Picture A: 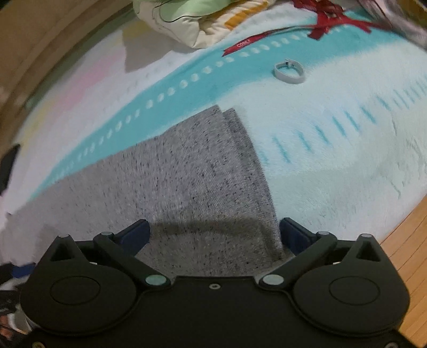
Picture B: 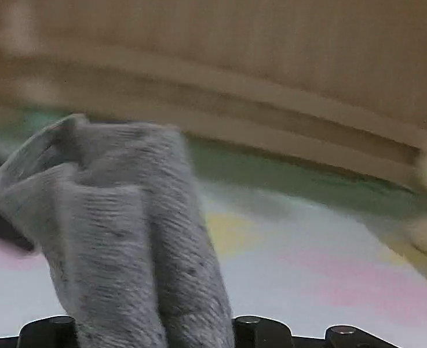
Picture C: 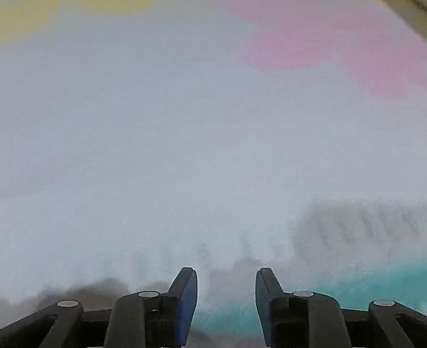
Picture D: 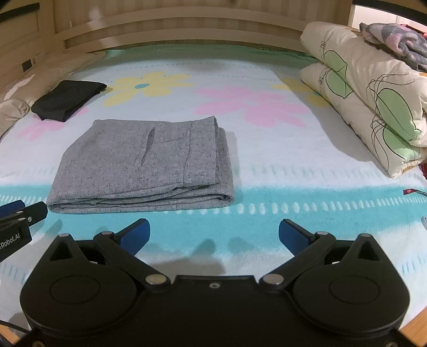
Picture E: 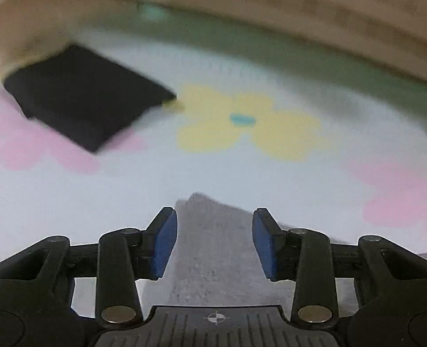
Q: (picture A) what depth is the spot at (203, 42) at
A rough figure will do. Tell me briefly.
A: The depth is 23 cm.
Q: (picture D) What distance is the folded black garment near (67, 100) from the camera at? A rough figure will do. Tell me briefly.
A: Around 48 cm.
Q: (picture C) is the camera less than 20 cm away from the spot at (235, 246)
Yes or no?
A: No.
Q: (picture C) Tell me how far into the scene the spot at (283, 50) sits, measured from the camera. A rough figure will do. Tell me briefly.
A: Estimated at 39 cm.
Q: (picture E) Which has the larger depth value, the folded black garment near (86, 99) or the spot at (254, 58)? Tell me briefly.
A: The spot at (254, 58), it's more distant.
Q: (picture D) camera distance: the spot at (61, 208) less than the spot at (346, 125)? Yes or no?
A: Yes.
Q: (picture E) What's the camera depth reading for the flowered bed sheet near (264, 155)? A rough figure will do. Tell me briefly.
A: Looks like 52 cm.
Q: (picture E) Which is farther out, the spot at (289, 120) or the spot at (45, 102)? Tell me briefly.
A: I'd go with the spot at (289, 120).
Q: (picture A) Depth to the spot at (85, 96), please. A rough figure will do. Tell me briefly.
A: Maybe 35 cm.
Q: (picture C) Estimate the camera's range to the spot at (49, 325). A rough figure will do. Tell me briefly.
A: Looks like 8 cm.
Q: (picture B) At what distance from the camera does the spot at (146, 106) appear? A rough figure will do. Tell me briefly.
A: I'd say 134 cm.
